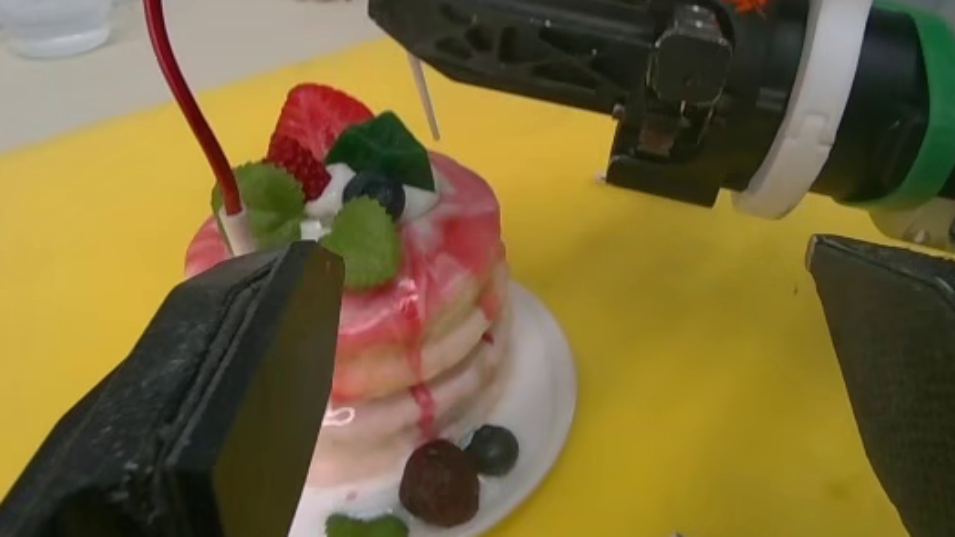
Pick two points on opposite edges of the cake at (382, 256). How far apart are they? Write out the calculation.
Physical size ≈ 9.6 cm
Endpoints: (345, 95), (426, 440)
Size in the image = √((426 - 345)² + (440 - 95)²) = 354 px
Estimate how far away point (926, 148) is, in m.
0.148
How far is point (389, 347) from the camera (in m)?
0.166
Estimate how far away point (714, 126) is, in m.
0.163
